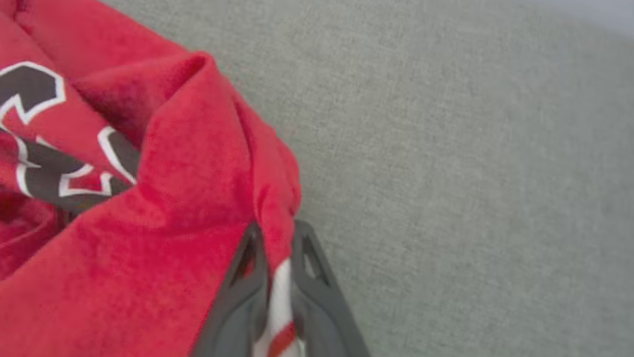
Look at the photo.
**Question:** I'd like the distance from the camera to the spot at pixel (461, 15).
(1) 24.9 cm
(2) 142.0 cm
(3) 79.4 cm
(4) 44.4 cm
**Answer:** (1)

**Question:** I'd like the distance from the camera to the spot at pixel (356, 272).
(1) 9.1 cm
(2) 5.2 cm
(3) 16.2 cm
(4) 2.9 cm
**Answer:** (3)

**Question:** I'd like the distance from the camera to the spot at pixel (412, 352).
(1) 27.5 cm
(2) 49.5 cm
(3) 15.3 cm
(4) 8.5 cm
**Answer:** (3)

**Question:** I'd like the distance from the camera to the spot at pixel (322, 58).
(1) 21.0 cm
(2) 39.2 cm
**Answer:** (1)

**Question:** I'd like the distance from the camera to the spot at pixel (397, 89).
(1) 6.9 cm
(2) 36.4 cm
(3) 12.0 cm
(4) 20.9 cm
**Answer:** (4)

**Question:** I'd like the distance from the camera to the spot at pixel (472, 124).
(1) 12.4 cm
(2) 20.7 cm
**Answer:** (2)

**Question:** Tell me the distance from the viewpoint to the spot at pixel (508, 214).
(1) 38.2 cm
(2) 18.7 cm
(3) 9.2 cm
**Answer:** (2)

